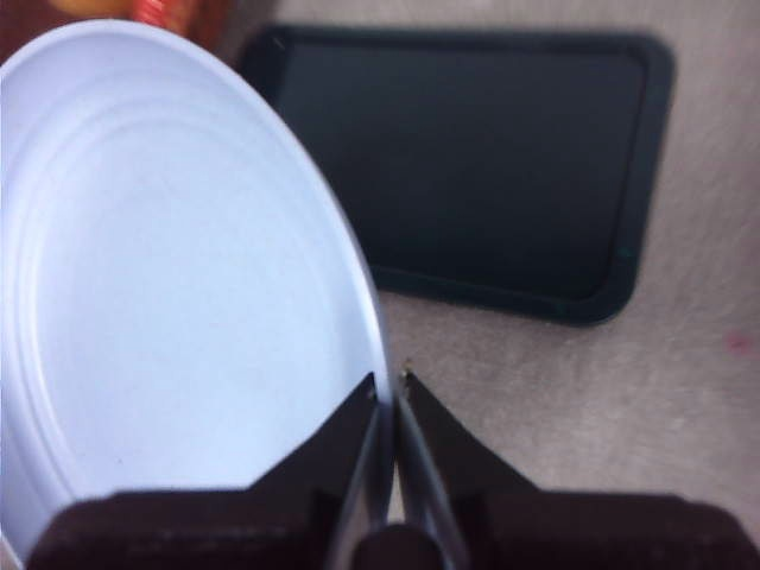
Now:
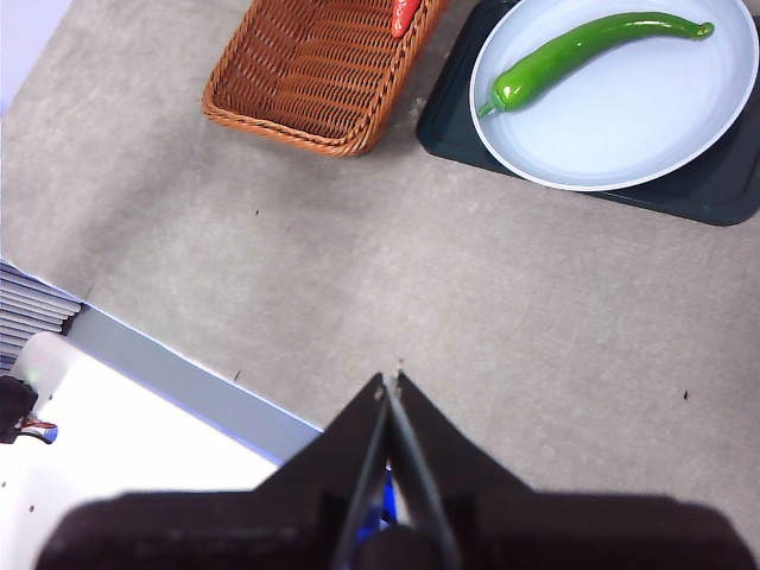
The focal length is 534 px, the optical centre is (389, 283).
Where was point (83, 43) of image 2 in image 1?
out of view
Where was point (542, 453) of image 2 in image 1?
out of view
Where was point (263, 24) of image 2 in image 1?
out of view
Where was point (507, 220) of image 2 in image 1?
hidden
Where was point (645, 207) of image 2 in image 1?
[485, 309]
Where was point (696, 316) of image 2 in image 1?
[571, 466]
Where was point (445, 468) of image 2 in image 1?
on the gripper
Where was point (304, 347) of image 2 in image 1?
hidden
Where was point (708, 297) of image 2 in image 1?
[583, 435]
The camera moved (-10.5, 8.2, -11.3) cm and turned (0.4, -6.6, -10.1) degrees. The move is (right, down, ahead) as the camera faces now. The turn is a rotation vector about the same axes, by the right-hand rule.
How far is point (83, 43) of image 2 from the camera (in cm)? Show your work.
Same point in image 1: out of view, so can't triangulate
Estimated depth ~ 73.0 cm
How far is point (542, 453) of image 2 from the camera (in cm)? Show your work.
Same point in image 1: out of view, so can't triangulate
Estimated depth ~ 36.5 cm
